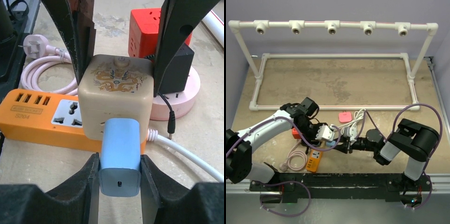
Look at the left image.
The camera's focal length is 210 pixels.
the light-blue rectangular plastic plug at pixel column 120, row 156 real width:
2.4 cm
depth to the beige dragon-printed cube socket at pixel column 116, row 90:
14.9 cm
the light-blue rectangular plastic plug at pixel column 120, row 156 observed depth:
12.4 cm
true distance the beige dragon-printed cube socket at pixel column 116, row 90 to the light-blue rectangular plastic plug at pixel column 120, row 156:
5.0 cm
